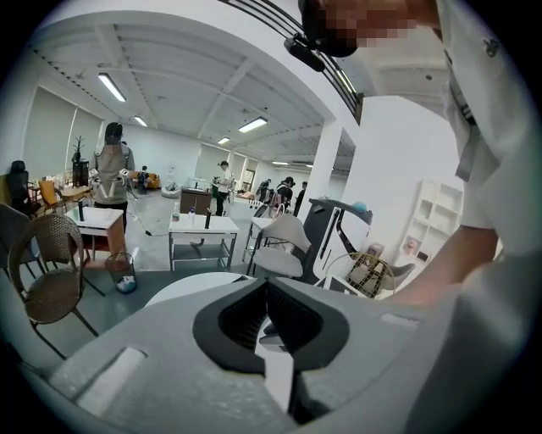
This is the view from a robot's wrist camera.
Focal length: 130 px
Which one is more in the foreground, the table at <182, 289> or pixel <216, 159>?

The table at <182, 289>.

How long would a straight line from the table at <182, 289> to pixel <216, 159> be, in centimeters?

617.1 centimeters.

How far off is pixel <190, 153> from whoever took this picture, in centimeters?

492.0 centimeters.

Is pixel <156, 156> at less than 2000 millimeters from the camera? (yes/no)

No.

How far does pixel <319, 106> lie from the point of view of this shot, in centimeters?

148.2 centimeters.

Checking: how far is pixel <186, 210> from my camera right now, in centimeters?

300.7 centimeters.

